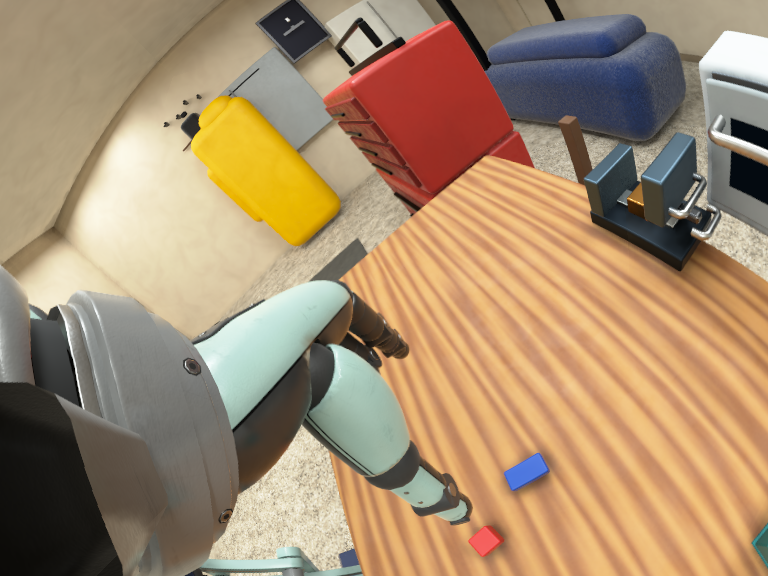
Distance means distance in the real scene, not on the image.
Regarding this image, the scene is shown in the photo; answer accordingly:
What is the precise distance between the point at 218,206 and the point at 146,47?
2.239 metres

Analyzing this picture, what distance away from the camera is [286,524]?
1386 millimetres

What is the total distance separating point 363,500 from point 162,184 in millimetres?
4230

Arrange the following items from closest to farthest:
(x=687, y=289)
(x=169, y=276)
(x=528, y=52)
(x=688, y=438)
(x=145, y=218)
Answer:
(x=688, y=438) → (x=687, y=289) → (x=528, y=52) → (x=145, y=218) → (x=169, y=276)

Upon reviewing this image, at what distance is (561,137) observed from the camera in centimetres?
200.7

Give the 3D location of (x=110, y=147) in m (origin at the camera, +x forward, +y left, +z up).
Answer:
(2.606, 3.482, 1.789)

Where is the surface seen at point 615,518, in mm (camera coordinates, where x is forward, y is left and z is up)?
(203, -247, -246)

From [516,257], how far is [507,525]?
429mm

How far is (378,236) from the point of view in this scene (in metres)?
2.749

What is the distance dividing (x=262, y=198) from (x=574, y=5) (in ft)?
14.630

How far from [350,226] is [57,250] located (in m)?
4.202

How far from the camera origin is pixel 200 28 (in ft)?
7.612

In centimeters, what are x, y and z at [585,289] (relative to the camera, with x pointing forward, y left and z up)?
(40.1, -30.1, -0.2)

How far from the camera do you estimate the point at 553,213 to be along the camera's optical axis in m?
0.527

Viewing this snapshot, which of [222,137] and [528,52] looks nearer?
[528,52]

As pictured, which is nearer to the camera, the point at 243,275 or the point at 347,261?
the point at 347,261

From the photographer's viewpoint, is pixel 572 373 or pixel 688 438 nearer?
pixel 688 438

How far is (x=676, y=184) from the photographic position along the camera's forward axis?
0.256 meters

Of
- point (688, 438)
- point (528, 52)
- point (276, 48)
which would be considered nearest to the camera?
point (688, 438)

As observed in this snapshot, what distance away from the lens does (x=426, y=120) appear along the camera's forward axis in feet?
3.786

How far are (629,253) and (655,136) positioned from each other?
2.035 metres

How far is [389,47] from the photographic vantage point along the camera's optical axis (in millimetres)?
1017

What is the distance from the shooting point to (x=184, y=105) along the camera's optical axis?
9.064ft
